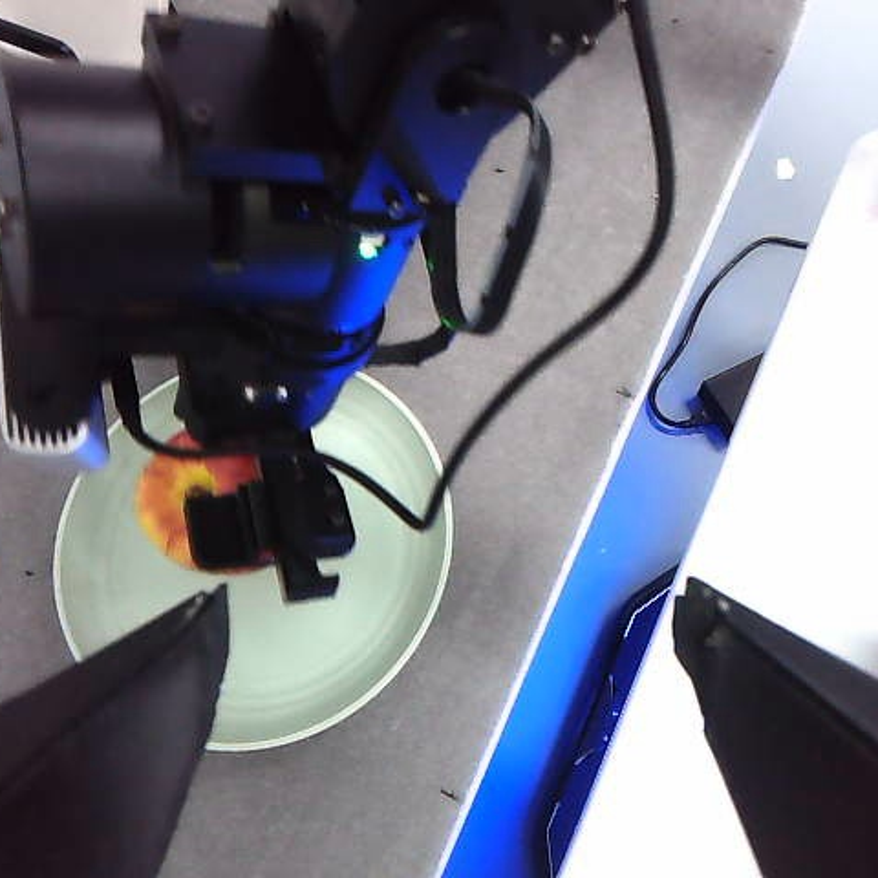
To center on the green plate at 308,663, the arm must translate left.
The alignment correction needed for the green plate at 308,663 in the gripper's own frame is 7.2 centimetres to the left and 17.5 centimetres down.
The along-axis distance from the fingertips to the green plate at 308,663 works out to 23.1 centimetres.
